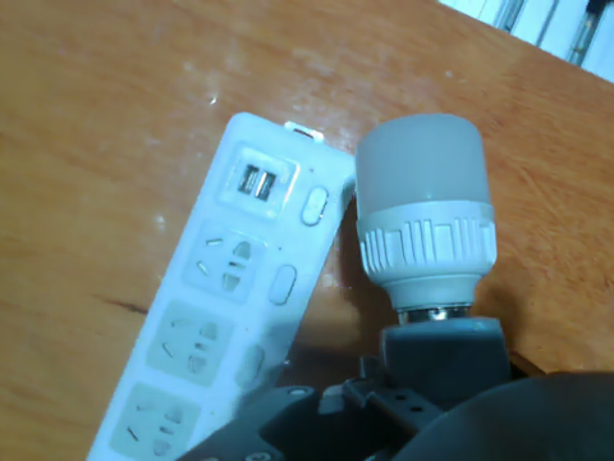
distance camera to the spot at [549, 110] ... 32.0 cm
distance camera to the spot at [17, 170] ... 32.1 cm
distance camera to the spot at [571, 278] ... 31.4 cm
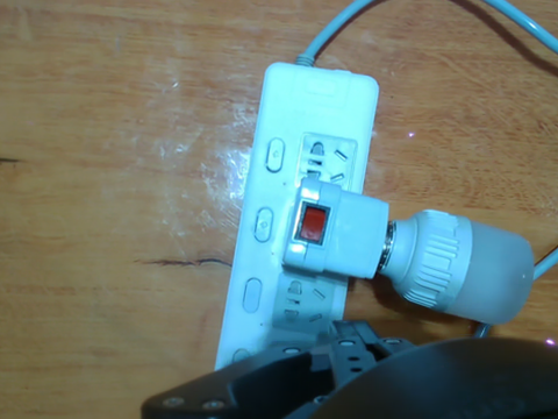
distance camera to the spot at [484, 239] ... 25.2 cm
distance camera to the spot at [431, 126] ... 34.8 cm
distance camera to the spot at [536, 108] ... 35.0 cm
